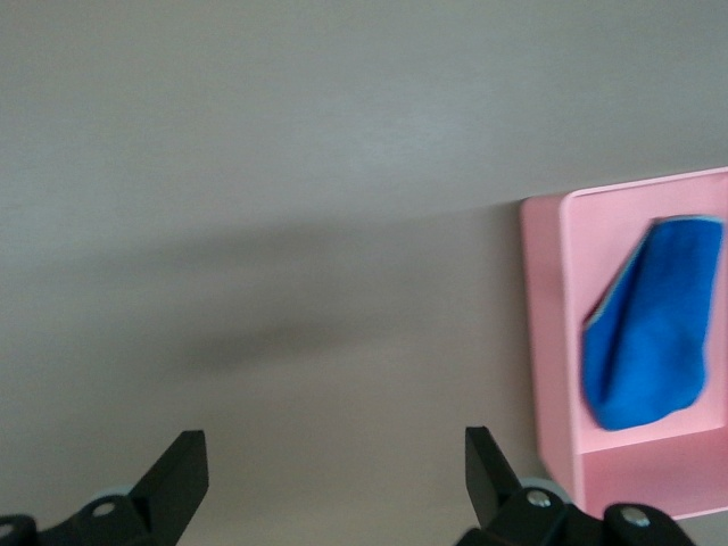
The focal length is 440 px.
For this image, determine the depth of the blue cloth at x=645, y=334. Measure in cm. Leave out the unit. 43.5
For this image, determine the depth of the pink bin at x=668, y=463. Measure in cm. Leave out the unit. 47.6
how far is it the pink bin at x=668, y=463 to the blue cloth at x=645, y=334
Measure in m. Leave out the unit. 0.160
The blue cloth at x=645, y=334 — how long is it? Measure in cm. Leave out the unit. 22.0
